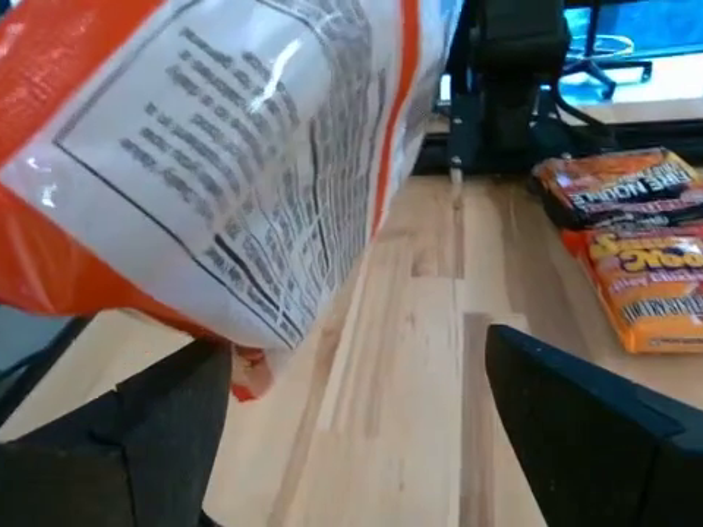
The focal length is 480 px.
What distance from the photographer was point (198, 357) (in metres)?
0.085

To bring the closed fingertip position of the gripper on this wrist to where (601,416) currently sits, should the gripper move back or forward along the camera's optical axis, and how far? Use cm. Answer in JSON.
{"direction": "back", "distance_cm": 3.8}

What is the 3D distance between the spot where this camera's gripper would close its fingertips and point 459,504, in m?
0.185

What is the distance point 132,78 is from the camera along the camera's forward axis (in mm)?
73

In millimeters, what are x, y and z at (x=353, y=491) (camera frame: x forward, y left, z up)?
(262, -1, -125)

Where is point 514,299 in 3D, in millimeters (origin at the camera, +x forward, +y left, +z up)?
(370, -123, -27)

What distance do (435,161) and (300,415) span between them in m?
0.335

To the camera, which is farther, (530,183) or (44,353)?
(530,183)

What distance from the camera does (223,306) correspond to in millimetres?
88

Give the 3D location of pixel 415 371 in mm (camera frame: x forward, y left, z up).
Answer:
(325, -42, -73)

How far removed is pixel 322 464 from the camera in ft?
0.906

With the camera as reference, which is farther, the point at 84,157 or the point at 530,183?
the point at 530,183

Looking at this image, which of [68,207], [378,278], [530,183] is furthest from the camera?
[530,183]

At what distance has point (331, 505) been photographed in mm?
257

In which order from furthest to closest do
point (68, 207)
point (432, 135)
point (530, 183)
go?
point (432, 135) > point (530, 183) > point (68, 207)

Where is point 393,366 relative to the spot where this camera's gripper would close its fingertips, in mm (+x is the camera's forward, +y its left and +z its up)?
(221, -26, -52)

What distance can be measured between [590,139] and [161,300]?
20.87 inches

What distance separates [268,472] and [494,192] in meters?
0.353

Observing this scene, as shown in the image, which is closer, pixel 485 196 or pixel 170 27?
pixel 170 27

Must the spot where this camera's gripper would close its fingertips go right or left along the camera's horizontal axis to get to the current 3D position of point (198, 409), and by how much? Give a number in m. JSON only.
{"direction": "left", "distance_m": 0.029}

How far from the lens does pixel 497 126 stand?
0.499 m

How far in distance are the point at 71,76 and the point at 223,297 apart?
0.044 metres

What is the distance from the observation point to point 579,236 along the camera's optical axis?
1.232 ft

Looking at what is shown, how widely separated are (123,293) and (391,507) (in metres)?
0.225

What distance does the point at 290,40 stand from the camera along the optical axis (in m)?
0.085

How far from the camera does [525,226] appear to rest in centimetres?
44.5

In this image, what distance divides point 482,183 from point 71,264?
490 millimetres
